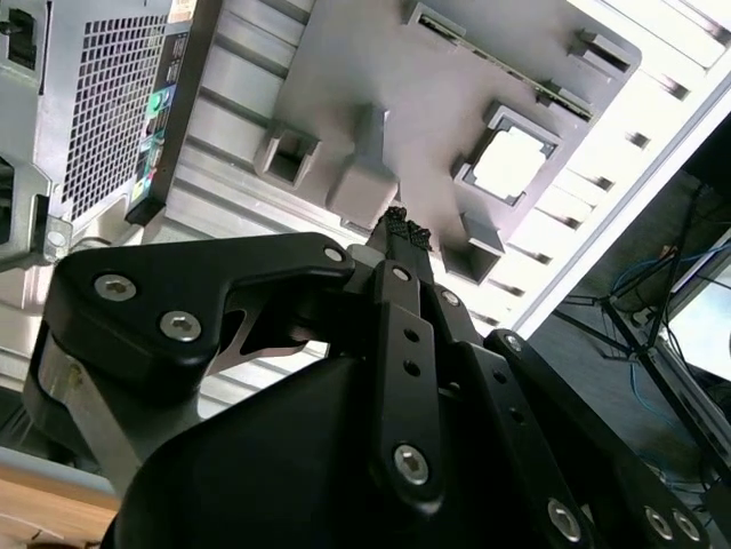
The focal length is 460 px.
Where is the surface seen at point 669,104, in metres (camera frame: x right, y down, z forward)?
(0.227, -0.124, 0.332)

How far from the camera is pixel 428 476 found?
0.064 metres

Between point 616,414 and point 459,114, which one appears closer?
point 459,114

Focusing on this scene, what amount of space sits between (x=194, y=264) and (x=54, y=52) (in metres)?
0.151

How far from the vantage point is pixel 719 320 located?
129.0 centimetres

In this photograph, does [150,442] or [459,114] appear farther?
[459,114]

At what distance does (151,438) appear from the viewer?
67 millimetres

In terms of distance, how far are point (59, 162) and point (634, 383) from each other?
5.949 feet

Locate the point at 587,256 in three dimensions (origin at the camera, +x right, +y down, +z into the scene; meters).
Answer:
(0.200, -0.014, 0.402)

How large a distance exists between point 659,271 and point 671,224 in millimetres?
140

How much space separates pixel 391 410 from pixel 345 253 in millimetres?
57

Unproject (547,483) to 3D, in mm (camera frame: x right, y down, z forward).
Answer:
(29, 33, 70)

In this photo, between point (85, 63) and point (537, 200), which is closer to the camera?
point (85, 63)

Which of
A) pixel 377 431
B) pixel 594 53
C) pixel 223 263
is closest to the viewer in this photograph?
pixel 377 431

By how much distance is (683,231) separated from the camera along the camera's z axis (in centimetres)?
120.9

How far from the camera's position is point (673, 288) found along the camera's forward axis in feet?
3.692

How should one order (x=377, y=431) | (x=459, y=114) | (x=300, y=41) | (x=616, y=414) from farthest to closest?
(x=616, y=414) → (x=459, y=114) → (x=300, y=41) → (x=377, y=431)

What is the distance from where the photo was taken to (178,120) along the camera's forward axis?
1.091 ft

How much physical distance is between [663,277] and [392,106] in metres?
1.282

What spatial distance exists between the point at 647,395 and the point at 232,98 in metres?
1.785

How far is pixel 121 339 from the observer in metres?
0.067

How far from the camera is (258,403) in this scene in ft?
0.228

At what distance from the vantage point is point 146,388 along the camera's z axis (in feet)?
0.229
